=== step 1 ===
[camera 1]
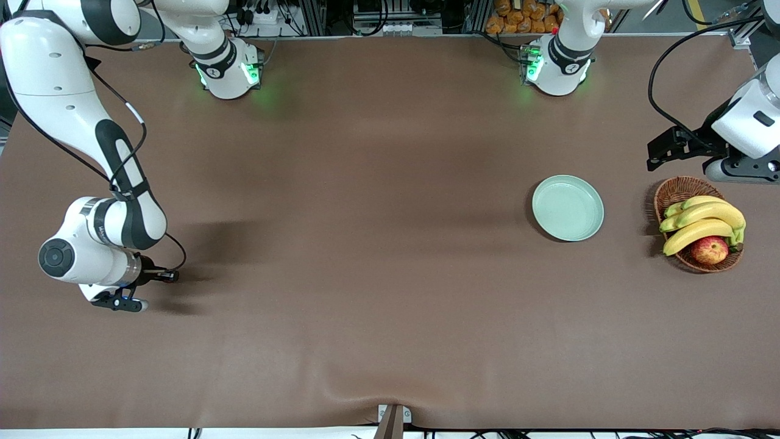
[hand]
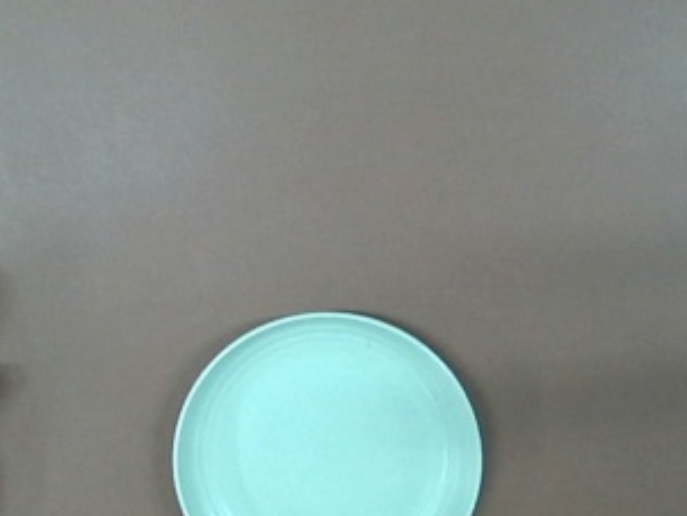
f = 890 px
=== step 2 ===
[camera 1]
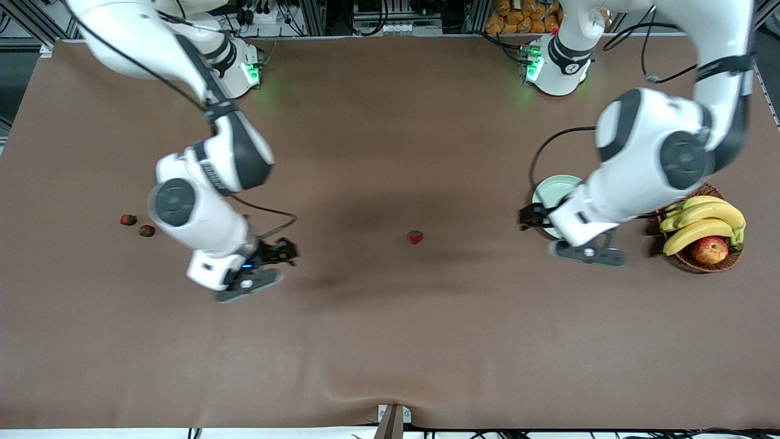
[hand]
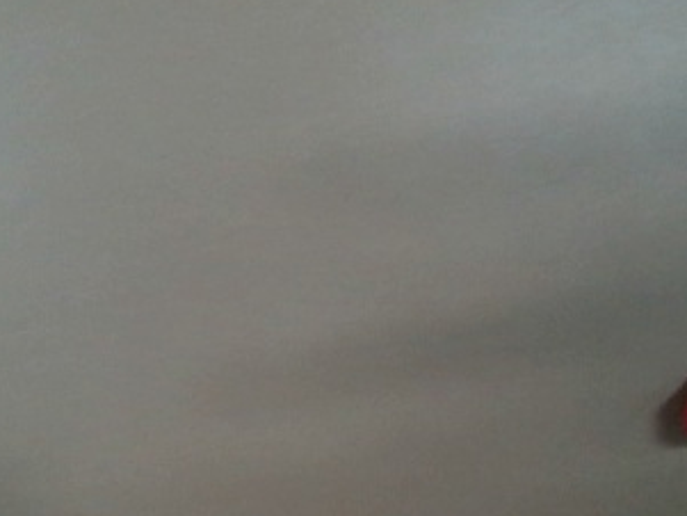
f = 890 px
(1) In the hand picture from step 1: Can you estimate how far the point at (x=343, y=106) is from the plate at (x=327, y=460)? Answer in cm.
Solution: 22.9
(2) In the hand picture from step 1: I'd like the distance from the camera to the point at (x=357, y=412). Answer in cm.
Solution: 57.8
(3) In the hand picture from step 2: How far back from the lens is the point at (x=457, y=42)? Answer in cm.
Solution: 41.3
